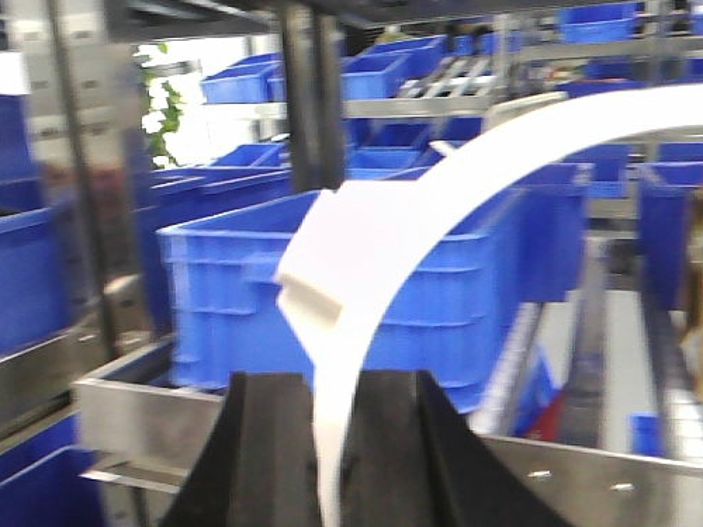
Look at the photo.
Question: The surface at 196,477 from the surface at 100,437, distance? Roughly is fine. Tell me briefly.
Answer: Best guess: 68 cm.

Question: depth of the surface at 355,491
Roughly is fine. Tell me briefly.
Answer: I'd estimate 9 cm.

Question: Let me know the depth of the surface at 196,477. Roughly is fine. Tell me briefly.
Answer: Around 9 cm.

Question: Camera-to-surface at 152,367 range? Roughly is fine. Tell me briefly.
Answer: 76 cm or so.

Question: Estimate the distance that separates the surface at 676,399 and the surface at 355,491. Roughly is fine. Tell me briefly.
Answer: Somewhere around 65 cm.

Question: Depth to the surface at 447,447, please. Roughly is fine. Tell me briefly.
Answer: That's 9 cm.

